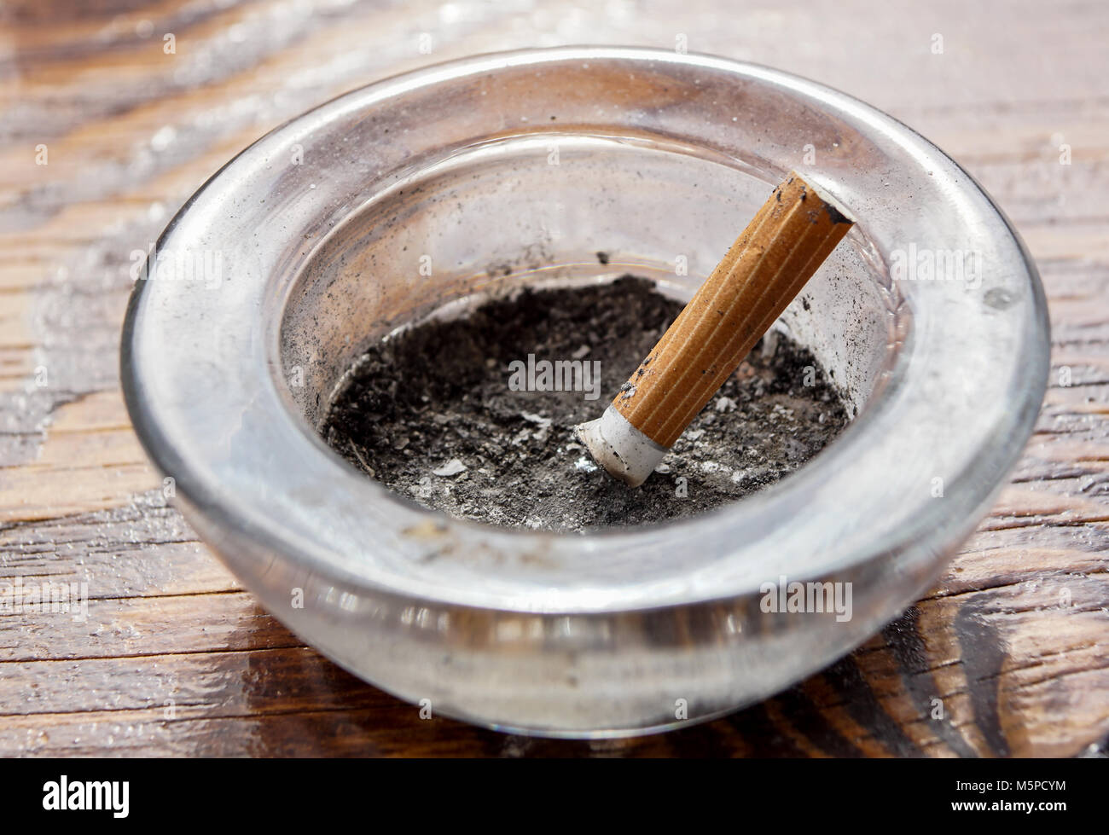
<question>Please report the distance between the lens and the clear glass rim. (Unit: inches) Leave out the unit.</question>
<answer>5.6</answer>
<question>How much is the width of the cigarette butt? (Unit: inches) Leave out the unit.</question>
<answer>0.3</answer>
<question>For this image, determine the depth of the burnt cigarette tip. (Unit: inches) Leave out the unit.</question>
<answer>6.7</answer>
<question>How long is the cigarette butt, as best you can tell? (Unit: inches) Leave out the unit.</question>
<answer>1.4</answer>
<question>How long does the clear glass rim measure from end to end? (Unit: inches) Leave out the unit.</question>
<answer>3.3</answer>
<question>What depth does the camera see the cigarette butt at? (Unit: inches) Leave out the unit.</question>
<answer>6.4</answer>
